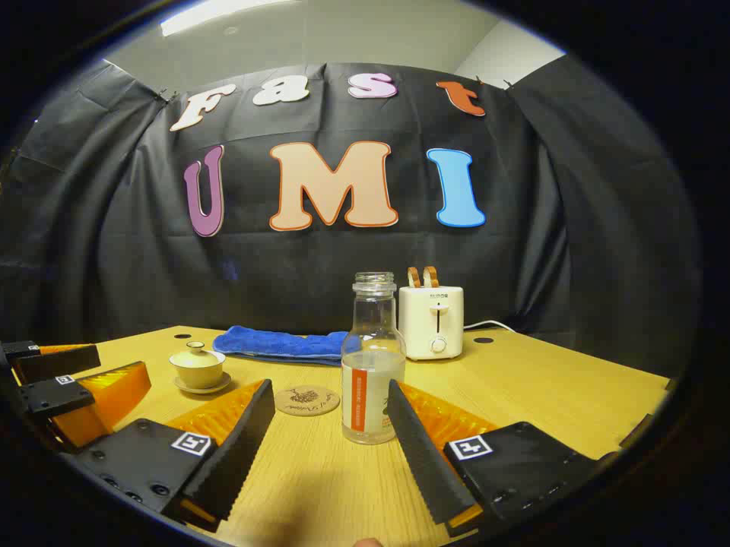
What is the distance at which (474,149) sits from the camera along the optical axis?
0.692m

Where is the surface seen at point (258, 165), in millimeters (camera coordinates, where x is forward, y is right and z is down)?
(655, -328, -396)

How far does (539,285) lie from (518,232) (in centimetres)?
21.7

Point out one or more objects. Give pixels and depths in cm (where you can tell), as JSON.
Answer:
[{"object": "coaster", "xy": [308, 400], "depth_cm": 30.1}, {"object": "water bottle", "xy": [372, 361]}, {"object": "towel", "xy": [281, 343], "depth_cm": 49.6}, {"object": "teacup", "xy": [198, 368], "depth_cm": 25.8}]

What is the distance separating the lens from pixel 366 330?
0.213 m

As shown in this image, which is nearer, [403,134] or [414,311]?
[414,311]

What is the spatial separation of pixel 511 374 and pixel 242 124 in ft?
3.697

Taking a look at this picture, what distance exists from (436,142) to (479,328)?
0.713 metres

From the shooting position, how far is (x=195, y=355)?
0.285m

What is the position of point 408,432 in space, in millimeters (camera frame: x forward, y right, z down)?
(96, 25, 90)

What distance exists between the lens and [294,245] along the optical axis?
2.220ft

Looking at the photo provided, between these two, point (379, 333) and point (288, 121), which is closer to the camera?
point (379, 333)

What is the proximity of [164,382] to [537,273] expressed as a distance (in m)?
1.048

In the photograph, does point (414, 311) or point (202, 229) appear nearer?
point (414, 311)

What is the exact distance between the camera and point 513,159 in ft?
2.271

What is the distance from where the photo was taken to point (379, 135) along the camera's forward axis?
26.54 inches

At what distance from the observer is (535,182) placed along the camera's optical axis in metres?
0.690

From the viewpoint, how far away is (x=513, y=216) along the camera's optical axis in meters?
0.694
